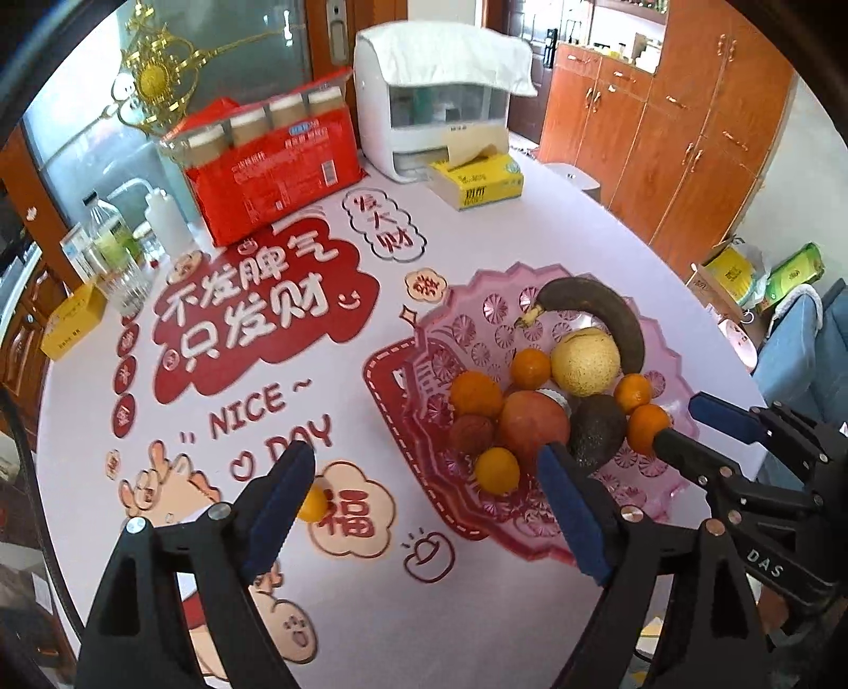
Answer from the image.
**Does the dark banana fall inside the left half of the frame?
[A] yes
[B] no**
B

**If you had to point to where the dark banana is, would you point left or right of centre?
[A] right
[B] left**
A

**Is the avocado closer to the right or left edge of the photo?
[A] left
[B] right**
B

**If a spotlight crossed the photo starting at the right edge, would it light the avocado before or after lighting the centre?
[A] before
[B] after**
A

